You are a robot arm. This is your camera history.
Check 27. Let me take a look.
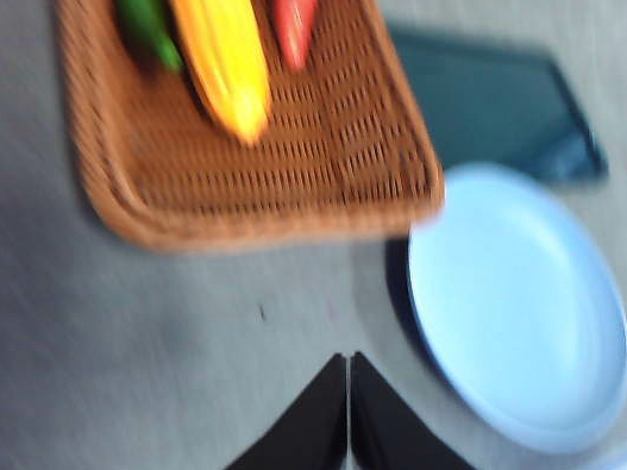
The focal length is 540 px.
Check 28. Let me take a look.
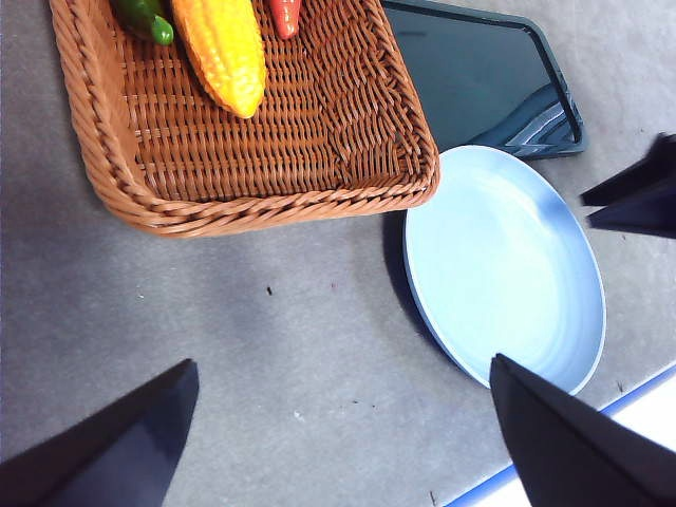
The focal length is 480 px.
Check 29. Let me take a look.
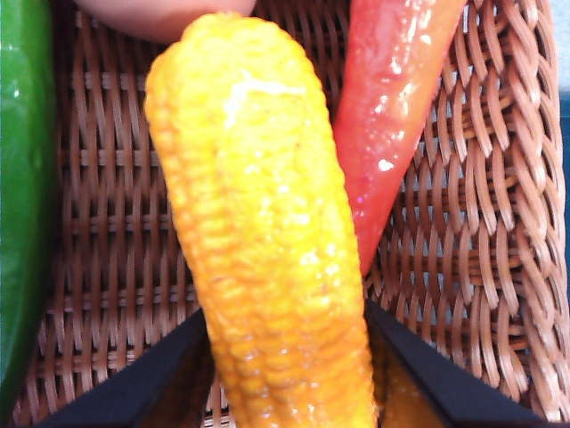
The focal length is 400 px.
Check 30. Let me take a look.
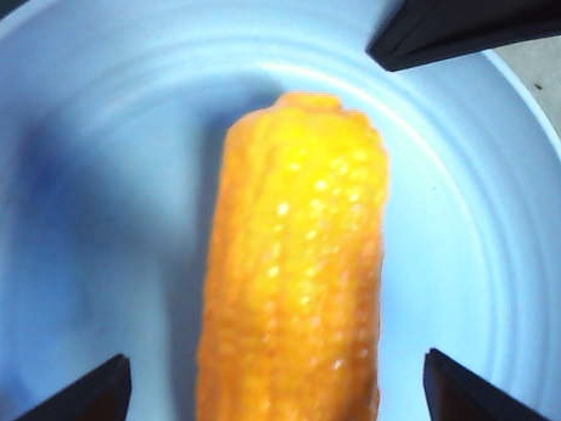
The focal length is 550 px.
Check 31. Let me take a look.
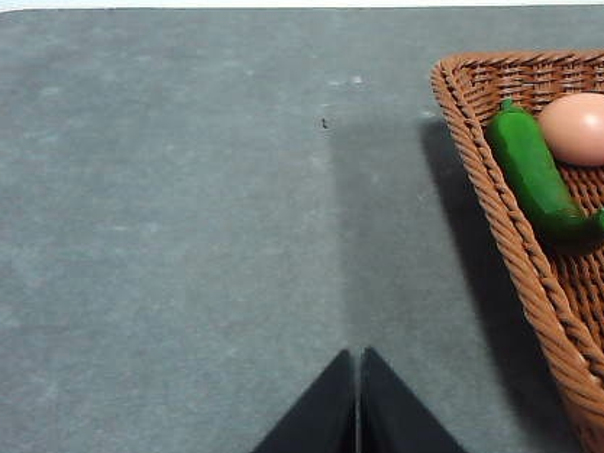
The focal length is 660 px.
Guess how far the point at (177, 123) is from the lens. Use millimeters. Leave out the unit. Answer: 481
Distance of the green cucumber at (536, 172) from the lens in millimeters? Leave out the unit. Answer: 334
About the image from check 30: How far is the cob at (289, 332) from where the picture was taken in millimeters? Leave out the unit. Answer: 151
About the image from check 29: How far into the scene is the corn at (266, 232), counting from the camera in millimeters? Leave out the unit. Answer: 86
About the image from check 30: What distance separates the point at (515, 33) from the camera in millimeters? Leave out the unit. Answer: 159
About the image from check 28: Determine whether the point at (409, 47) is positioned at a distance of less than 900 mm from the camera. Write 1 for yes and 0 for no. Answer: 1
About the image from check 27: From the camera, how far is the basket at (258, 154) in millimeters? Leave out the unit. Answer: 340
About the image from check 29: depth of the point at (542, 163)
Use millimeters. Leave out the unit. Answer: 111
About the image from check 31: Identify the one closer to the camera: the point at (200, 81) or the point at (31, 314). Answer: point at (31, 314)
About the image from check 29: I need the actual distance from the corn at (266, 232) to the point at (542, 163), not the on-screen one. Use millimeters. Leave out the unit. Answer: 80
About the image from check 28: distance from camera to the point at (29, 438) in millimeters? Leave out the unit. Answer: 210
